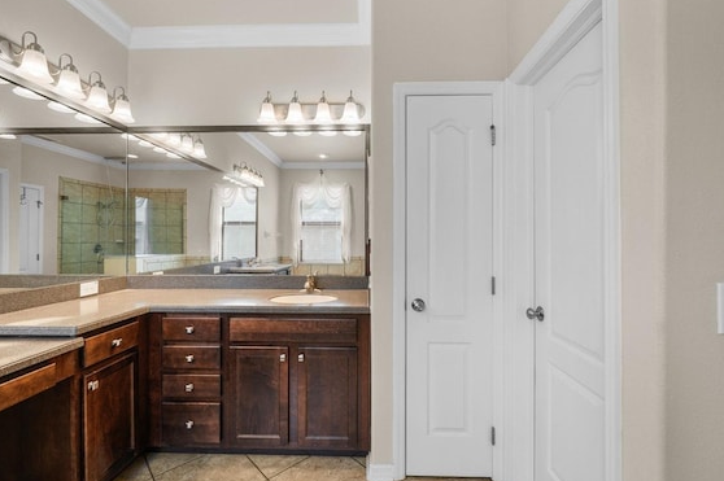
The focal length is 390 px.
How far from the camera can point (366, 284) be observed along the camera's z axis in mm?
2842

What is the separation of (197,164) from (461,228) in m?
1.98

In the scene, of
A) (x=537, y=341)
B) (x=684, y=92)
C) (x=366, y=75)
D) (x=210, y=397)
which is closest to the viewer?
(x=684, y=92)

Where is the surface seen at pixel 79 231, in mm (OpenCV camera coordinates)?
(-1788, -58, 2488)

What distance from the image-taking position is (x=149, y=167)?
113 inches

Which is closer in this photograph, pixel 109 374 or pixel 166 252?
pixel 109 374

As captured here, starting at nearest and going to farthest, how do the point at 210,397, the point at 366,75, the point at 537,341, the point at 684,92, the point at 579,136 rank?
the point at 684,92 < the point at 579,136 < the point at 537,341 < the point at 210,397 < the point at 366,75

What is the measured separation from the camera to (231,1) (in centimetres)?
252

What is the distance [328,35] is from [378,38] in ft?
3.00

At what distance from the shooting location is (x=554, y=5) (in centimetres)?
152

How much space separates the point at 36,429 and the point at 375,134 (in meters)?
2.03

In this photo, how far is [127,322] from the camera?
6.83 feet

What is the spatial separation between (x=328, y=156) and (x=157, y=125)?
50.8 inches

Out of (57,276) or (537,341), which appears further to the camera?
(57,276)

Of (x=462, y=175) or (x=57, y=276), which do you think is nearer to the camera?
(x=462, y=175)

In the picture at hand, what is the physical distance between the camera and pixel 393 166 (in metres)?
2.01

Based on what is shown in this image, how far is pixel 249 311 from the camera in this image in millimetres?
2216

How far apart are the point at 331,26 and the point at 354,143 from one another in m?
0.83

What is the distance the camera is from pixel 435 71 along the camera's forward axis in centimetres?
201

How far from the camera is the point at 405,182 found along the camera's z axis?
2015 millimetres

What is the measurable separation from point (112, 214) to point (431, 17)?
7.85 feet

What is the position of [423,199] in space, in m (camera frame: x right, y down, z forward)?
(0.32, -0.21, 2.02)

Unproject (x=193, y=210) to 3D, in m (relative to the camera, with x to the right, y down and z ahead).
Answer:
(-1.23, -0.22, 2.88)
